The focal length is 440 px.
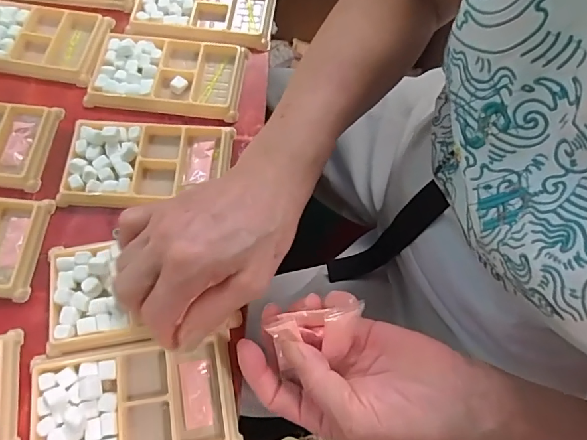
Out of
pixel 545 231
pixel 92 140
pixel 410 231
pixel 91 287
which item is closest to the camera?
pixel 545 231

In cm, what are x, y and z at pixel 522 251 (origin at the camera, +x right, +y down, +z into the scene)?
(11.6, 1.5, 23.5)

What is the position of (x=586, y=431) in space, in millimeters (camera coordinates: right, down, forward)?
(162, 117, 265)

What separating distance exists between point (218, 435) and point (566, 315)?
0.213m

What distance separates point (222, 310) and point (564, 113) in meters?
0.205

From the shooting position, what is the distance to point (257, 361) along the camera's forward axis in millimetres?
286

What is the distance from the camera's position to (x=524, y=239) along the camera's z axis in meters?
0.236

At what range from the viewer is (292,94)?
291 mm

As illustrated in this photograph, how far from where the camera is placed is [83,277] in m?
0.316

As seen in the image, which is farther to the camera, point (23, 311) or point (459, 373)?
point (23, 311)

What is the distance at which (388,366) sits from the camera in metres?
0.276

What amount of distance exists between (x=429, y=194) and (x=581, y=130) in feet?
0.521

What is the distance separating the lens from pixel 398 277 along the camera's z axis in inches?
17.06

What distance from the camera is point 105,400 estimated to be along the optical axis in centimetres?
28.9

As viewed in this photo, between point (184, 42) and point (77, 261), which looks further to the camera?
point (184, 42)

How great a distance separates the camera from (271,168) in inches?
10.32

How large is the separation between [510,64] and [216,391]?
26.6 cm

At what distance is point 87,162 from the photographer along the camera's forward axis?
35.1cm

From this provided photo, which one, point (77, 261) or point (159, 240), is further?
point (77, 261)

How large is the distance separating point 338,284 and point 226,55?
0.263 meters

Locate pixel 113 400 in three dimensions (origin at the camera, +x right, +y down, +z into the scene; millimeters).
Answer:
(-121, 121, 292)

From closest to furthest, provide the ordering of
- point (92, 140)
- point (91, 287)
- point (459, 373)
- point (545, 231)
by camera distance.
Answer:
point (545, 231)
point (459, 373)
point (91, 287)
point (92, 140)

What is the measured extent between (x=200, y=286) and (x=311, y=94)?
0.141m
